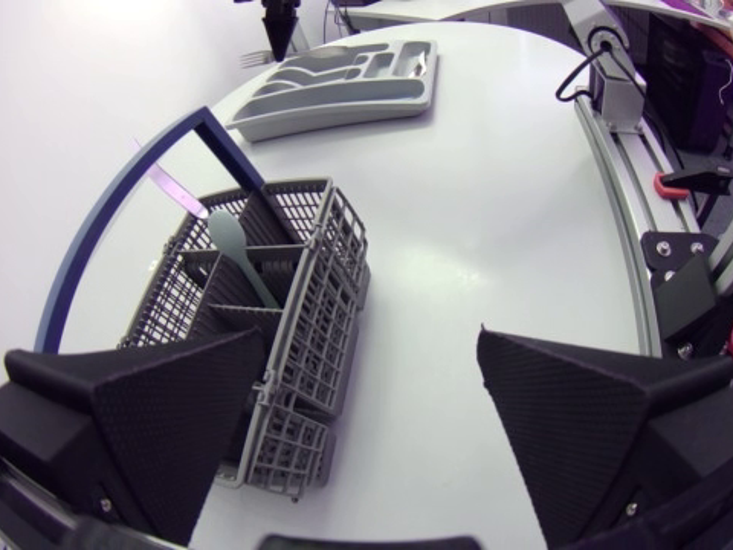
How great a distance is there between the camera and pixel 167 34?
656mm

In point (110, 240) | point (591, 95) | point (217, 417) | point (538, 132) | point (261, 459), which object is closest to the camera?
point (217, 417)

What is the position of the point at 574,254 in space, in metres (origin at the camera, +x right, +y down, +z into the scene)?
(0.196, -0.016, 0.284)

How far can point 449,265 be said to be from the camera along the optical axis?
321 mm

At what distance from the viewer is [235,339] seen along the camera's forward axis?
8.9 centimetres

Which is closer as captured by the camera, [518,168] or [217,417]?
[217,417]

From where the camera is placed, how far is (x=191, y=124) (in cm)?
19.5

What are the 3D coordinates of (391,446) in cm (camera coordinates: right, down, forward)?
(1.9, 13.3, 24.4)

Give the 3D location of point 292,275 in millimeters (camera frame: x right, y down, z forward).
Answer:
(-56, 1, 257)

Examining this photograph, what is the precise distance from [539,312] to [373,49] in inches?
24.82

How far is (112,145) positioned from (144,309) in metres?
0.625

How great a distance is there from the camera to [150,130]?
69.3 centimetres

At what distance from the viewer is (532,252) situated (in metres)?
0.300

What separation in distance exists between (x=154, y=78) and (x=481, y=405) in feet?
3.187

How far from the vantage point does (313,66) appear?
0.679 metres

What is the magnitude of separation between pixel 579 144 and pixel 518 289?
235 mm

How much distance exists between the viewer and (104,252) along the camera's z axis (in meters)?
0.553

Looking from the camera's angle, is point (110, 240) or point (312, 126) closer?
point (312, 126)

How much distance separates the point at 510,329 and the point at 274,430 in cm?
19.8

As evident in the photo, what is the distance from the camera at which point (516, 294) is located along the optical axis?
283mm

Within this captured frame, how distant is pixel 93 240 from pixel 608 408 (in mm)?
202

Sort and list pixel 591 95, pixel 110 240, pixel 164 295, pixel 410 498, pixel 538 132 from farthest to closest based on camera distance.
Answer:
pixel 110 240, pixel 538 132, pixel 591 95, pixel 164 295, pixel 410 498

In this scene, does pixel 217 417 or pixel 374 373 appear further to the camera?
pixel 374 373
